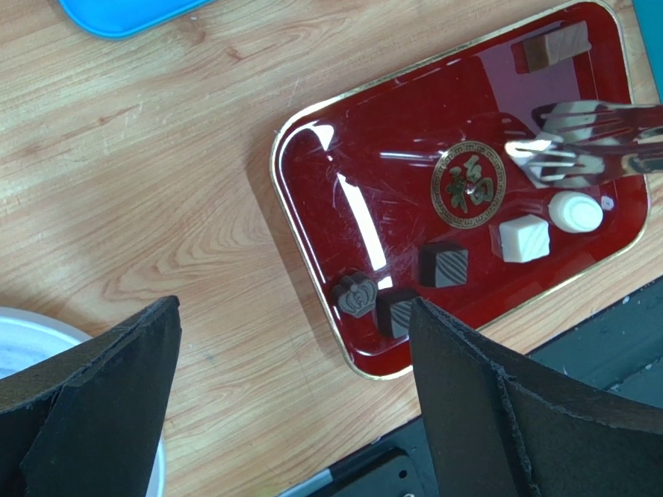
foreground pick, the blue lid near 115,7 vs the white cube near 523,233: the blue lid
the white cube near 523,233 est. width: 3 cm
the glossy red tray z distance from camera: 28 cm
